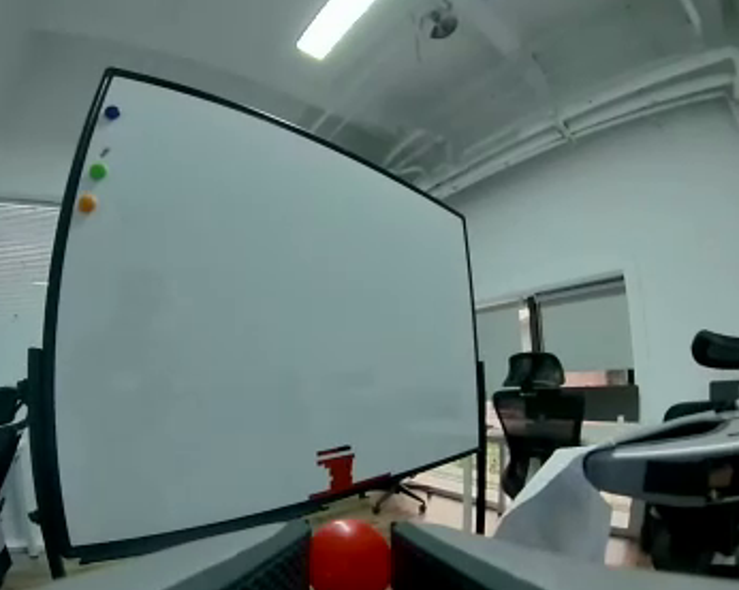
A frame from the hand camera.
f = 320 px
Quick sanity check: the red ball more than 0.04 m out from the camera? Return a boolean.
True
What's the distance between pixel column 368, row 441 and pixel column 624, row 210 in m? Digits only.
2.46
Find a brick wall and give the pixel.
No brick wall visible
